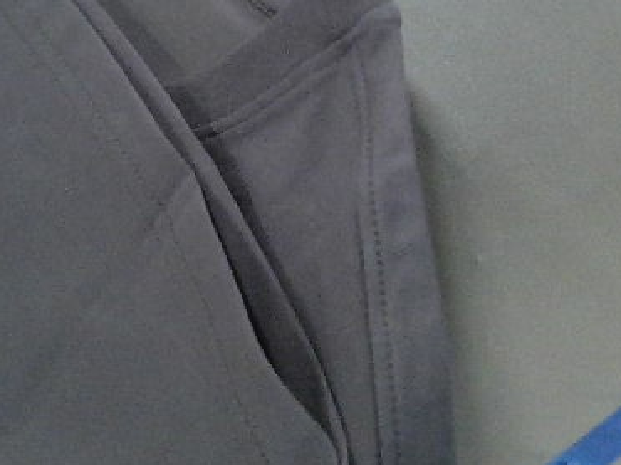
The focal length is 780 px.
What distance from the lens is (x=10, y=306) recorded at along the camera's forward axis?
0.808 ft

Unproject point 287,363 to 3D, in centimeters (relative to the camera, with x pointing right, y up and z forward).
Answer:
(-0.7, -3.7, 22.3)

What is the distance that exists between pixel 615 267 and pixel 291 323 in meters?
0.092

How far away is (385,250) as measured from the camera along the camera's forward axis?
216mm

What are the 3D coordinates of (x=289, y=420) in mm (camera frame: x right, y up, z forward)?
(-6, -52, 220)

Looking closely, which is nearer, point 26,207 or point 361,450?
point 361,450

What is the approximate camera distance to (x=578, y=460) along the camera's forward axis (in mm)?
225

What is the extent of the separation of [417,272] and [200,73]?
8.9 cm

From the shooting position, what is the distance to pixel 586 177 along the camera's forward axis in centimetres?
22.5

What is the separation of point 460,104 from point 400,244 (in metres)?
0.047

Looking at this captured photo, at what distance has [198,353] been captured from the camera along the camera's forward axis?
232 millimetres

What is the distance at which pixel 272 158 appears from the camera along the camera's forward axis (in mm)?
230

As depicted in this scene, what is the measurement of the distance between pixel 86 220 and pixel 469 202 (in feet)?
0.387

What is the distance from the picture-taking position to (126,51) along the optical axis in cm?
23.9

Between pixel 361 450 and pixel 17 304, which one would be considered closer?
pixel 361 450

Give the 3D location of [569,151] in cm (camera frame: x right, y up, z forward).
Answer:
(7.4, 2.3, 22.5)

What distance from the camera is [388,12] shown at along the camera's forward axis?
8.54 inches

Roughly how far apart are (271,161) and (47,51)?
0.271 feet

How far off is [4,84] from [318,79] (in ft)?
0.342

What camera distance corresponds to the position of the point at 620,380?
224mm

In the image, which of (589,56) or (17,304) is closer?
(589,56)
